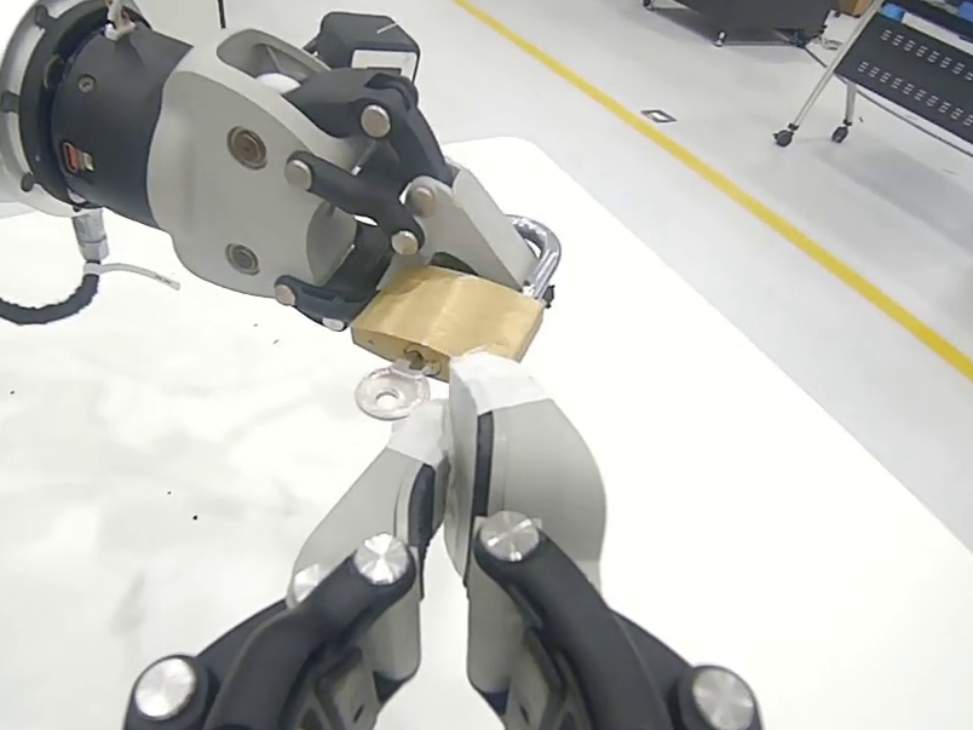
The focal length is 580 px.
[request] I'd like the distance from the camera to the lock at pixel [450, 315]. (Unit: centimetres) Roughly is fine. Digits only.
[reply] 16
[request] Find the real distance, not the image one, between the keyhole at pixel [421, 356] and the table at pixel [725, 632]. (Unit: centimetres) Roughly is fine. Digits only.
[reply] 25
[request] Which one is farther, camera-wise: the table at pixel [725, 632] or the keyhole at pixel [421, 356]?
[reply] table
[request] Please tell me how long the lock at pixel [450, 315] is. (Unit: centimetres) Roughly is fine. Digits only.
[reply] 5
